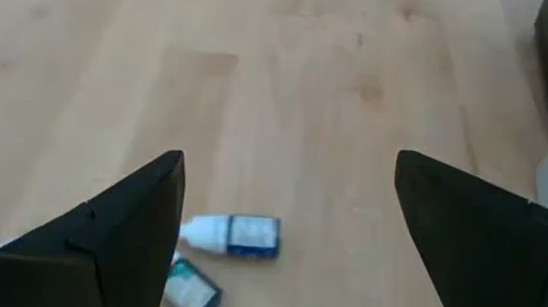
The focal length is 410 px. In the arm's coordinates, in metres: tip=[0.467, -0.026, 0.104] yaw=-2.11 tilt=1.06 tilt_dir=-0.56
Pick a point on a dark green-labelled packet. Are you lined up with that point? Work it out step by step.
Dark green-labelled packet: at (186, 289)
Where the gripper would land if lowered vertically: (266, 281)
Error right in the picture ≈ -0.035 m
Error up in the picture ≈ -0.008 m
Picture right, in the arm's axes = (cos(yaw), sin(yaw)) = (cos(-2.11), sin(-2.11)) = (-0.513, -0.858)
Picture up, in the arm's axes = (-sin(yaw), cos(yaw)) = (0.858, -0.513)
Move = error right × picture right + error up × picture up = -0.035 × (-0.513, -0.858) + (-0.008) × (0.858, -0.513) = (0.011, 0.034) m
New position = tip + move = (0.467, -0.026) + (0.011, 0.034) = (0.478, 0.008) m
Length of the move = √(0.011² + 0.034²) = 0.036 m
Lined up (within 0.02 m)? 0.036 ≥ 0.02, so no
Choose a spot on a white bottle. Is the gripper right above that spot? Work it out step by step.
White bottle: at (230, 234)
Where the gripper would land if lowered vertically: (266, 281)
Error right in the picture ≈ -0.016 m
Error up in the picture ≈ 0.016 m
Picture right, in the arm's axes = (cos(yaw), sin(yaw)) = (cos(-2.11), sin(-2.11)) = (-0.513, -0.858)
Picture up, in the arm's axes = (-sin(yaw), cos(yaw)) = (0.858, -0.513)
Move = error right × picture right + error up × picture up = -0.016 × (-0.513, -0.858) + 0.016 × (0.858, -0.513) = (0.022, 0.006) m
New position = tip + move = (0.467, -0.026) + (0.022, 0.006) = (0.489, -0.020) m
Length of the move = √(0.022² + 0.006²) = 0.023 m
Lined up (within 0.02 m)? 0.023 ≥ 0.02, so no
